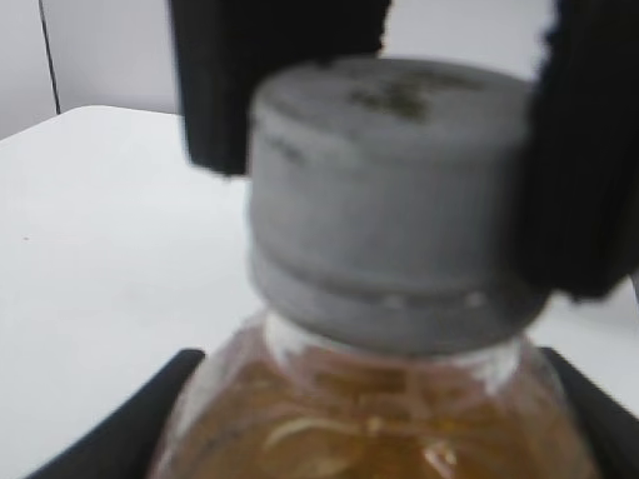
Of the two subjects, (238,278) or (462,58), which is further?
(462,58)

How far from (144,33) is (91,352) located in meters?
0.423

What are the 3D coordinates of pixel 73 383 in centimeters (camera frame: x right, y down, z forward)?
(-12.4, 7.2, 32.3)

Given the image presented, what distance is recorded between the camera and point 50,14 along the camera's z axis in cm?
66.1

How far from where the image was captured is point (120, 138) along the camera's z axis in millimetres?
626

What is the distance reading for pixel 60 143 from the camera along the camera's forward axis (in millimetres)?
613

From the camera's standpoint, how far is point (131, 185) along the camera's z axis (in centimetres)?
53.3

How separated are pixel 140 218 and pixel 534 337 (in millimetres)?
300

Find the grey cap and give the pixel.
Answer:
(390, 183)

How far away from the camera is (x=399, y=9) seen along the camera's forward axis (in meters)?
0.609

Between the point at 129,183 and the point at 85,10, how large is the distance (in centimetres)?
23.9

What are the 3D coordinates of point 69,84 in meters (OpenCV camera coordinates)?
(-0.280, -0.175, 0.705)

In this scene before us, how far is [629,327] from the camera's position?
14.56 inches

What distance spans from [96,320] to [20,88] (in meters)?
0.405

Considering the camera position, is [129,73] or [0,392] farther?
[129,73]

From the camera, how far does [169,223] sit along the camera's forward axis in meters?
0.475

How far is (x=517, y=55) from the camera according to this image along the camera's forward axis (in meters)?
0.593
